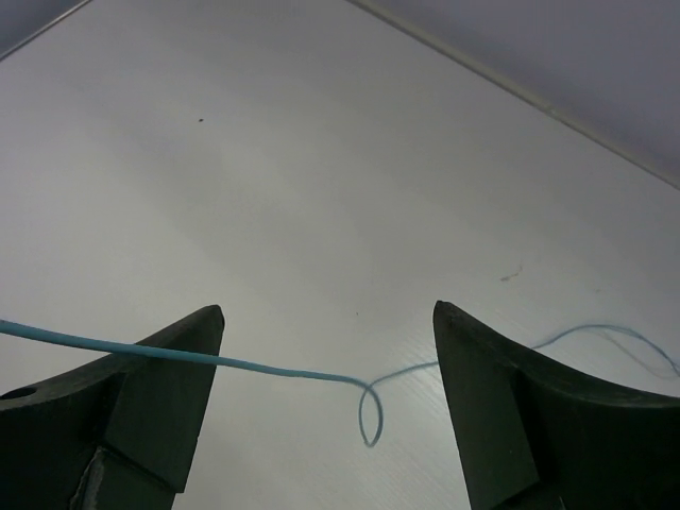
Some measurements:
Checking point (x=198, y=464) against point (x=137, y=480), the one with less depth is point (x=137, y=480).
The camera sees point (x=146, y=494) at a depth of four inches.
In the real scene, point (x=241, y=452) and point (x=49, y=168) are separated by fifteen inches, point to point.
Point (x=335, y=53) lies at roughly twenty inches from the camera.
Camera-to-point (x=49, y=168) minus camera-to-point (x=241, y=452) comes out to five inches.
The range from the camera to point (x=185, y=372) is four inches.
